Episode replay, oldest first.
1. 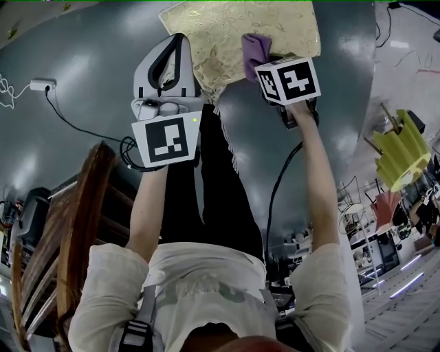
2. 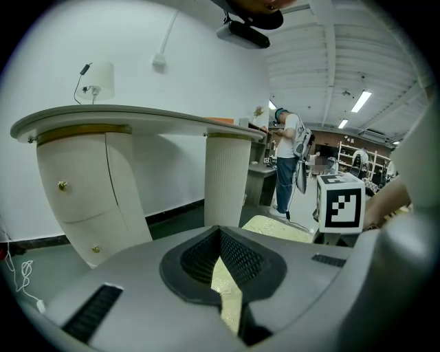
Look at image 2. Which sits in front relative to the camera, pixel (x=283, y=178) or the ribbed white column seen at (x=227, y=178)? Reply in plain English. The ribbed white column seen at (x=227, y=178) is closer.
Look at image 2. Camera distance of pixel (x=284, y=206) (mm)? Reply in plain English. Somewhere near 1378 mm.
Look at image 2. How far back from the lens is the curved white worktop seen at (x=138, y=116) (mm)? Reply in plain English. The camera is 192 mm from the curved white worktop seen at (x=138, y=116).
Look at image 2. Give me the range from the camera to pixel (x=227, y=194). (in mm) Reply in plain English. It's 614 mm away.
